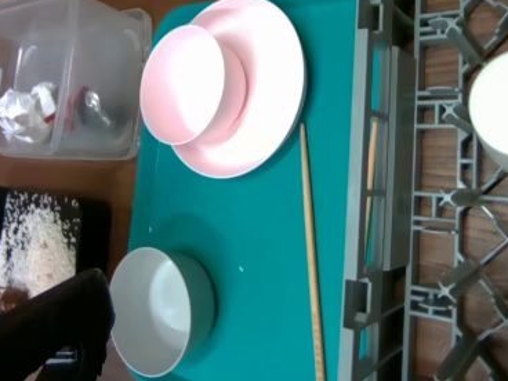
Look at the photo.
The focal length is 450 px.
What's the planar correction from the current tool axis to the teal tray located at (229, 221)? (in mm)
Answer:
95 millimetres left; 198 millimetres down
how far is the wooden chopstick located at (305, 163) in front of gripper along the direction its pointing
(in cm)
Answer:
~29.0 centimetres
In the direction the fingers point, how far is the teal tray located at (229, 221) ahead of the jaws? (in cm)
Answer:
~30.0 centimetres
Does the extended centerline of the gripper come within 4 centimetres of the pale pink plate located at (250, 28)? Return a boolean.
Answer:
false
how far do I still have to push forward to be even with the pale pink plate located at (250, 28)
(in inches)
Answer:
~15.2 inches
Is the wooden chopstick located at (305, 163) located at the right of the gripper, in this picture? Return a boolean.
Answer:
false
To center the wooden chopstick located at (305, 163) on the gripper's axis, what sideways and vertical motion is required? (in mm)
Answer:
17 millimetres left; 126 millimetres down
